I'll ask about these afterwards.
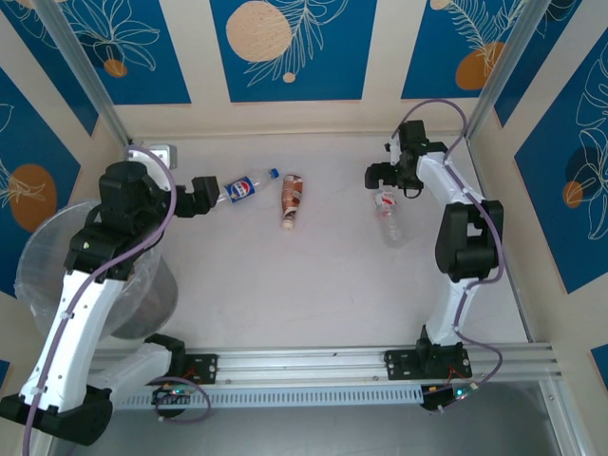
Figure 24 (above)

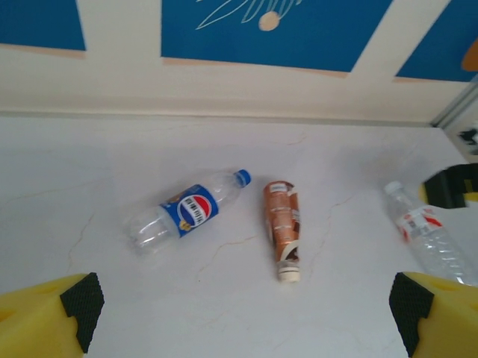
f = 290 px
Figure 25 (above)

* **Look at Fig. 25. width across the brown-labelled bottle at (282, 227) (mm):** 50
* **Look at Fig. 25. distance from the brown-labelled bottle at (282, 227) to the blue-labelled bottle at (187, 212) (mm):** 152
